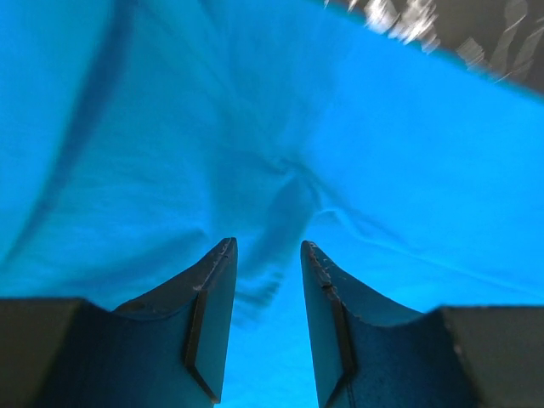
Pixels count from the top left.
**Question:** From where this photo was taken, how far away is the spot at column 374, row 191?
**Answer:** About 19.0 cm.

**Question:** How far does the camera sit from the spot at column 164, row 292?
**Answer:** About 8.6 cm.

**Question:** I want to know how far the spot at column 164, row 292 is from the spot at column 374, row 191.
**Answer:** About 13.9 cm.

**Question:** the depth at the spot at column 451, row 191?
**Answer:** About 20.3 cm.

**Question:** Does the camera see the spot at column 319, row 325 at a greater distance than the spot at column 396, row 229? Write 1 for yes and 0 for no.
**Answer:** 0

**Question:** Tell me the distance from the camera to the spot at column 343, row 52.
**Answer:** About 16.1 cm.

